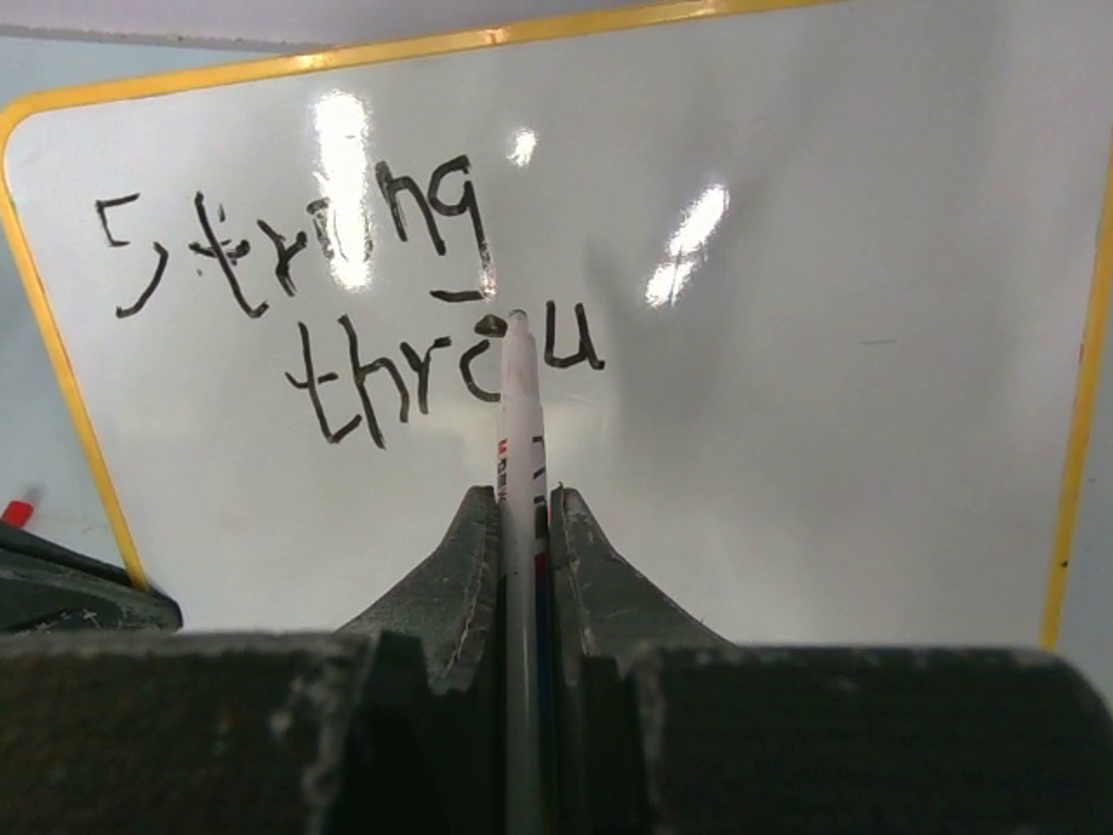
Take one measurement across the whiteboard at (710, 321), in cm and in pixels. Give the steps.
Actual span ≈ 35.2 cm
Endpoints: (37, 321), (1103, 321)
Span in pixels = 1103 − 37 = 1066 px
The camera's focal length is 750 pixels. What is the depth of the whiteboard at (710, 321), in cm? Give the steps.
Distance = focal length × actual span / span in pixels = 750 × 35.2 / 1066 = 24.8 cm
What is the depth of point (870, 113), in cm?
22.1
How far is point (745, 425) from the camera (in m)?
0.256
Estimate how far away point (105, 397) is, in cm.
26.6
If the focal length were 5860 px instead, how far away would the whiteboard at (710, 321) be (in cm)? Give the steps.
Distance = focal length × actual span / span in pixels = 5860 × 35.2 / 1066 = 193.5 cm
